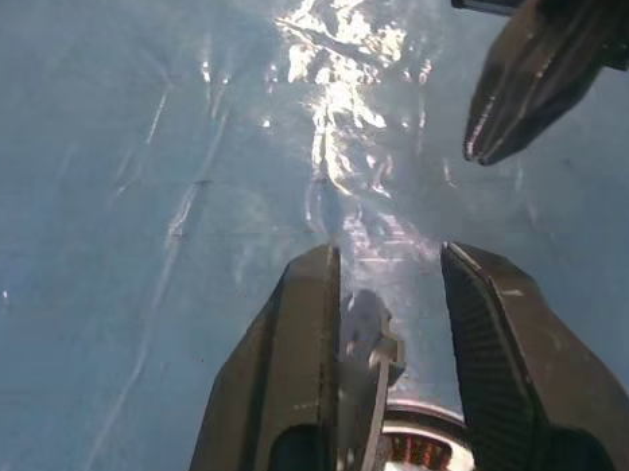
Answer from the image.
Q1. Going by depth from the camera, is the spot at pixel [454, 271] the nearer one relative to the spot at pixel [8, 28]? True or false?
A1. true

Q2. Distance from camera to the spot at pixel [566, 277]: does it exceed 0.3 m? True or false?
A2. false

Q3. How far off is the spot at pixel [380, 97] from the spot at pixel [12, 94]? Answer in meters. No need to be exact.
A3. The spot at pixel [380, 97] lies at a distance from the spot at pixel [12, 94] of about 0.22 m.

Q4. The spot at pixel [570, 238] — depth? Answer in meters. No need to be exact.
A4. The distance between the lens and the spot at pixel [570, 238] is 0.25 m.

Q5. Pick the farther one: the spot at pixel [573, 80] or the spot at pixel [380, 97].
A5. When the spot at pixel [573, 80] and the spot at pixel [380, 97] are compared by camera distance, the farther is the spot at pixel [380, 97].

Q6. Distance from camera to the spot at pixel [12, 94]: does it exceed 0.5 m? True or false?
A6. false

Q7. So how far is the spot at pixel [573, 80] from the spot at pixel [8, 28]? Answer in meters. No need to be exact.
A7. The Euclidean distance from the spot at pixel [573, 80] to the spot at pixel [8, 28] measures 0.38 m.

